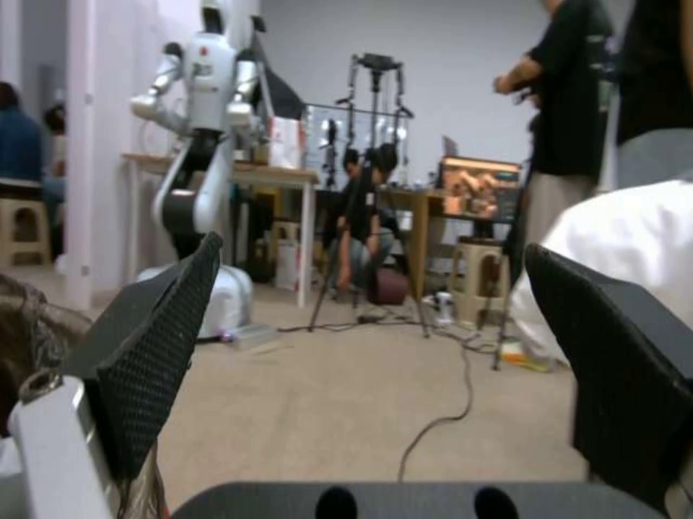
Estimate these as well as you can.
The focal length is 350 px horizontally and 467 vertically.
(1) Along the viewing direction, how far away is the spot at (493, 455)? Measure in m. Just the number.
Solution: 1.11
(2) Compare the spot at (173, 206) with the spot at (451, 419): which one is closer to the camera?
Solution: spot at (451, 419)
(3) What's the camera depth reading for the spot at (365, 362)? Measure in m. Just the number.
Solution: 1.74
